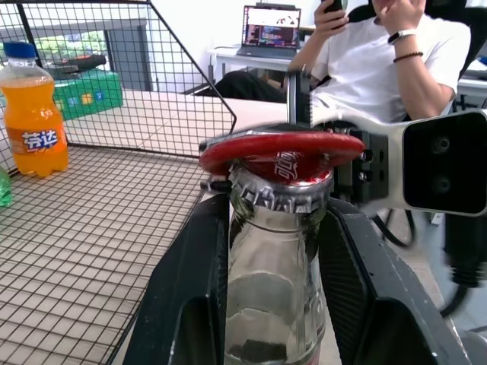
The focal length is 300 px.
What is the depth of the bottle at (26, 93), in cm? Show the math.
Real size ~ 15.6 cm
Opposite edges: (15, 42), (46, 176)
Size in pixels = sqrt((46 - 15)**2 + (176 - 42)**2) = 138 px
Distance = focal length * real size / size in pixels = 300 * 15.6 / 138 = 33.9 cm
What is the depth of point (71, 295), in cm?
23.9
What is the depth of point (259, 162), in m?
0.074
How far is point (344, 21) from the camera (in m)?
0.766
